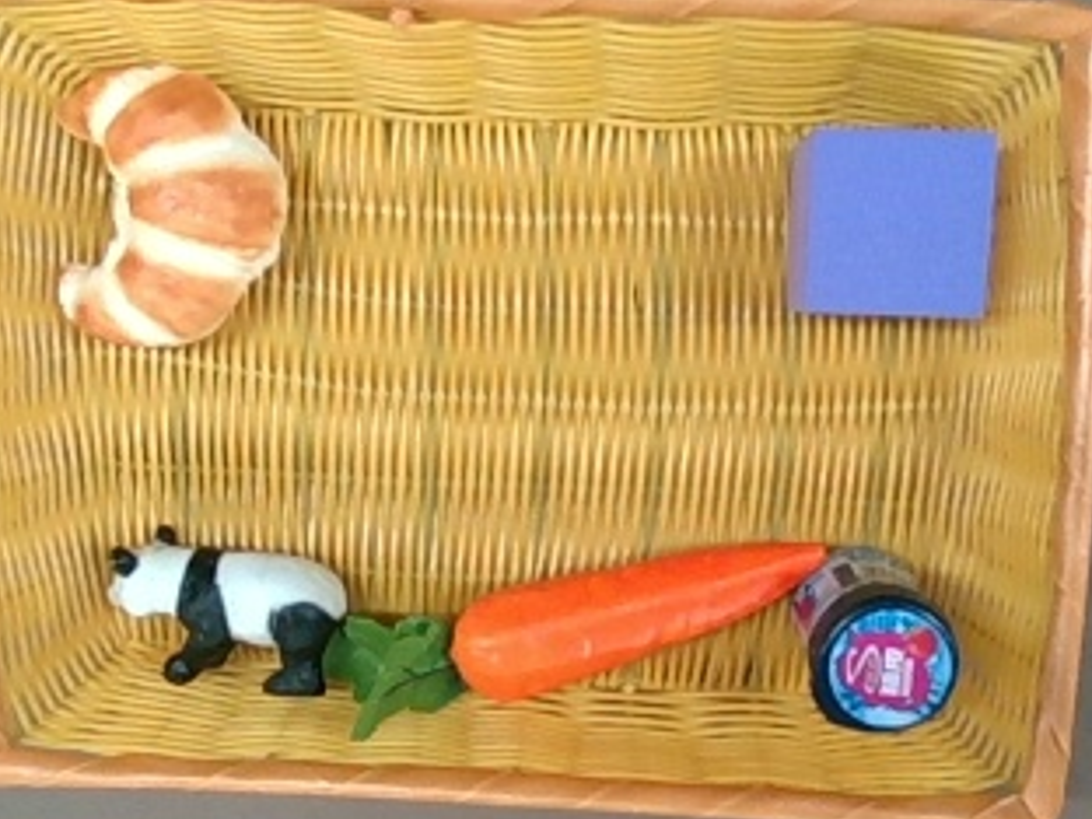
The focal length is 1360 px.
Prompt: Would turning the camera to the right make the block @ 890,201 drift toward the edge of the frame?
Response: No.

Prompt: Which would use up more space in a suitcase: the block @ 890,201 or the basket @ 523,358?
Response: The basket.

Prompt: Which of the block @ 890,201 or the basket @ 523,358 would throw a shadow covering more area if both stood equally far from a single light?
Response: The basket.

